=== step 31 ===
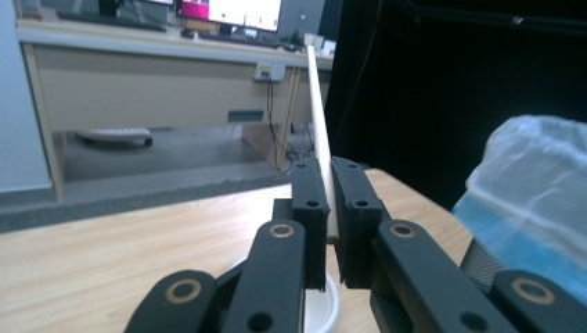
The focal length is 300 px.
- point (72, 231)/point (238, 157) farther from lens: Point (238, 157).
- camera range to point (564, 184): 188 mm.
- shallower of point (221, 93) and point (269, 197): Point (269, 197).
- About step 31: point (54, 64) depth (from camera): 1164 mm.
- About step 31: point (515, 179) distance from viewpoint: 217 mm.
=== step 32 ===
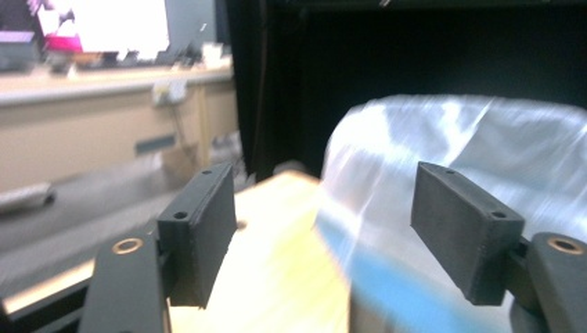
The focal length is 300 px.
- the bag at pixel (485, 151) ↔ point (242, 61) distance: 1339 mm.
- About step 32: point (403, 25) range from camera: 1159 mm.
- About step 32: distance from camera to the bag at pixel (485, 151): 315 mm.
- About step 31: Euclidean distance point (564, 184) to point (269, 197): 459 mm.
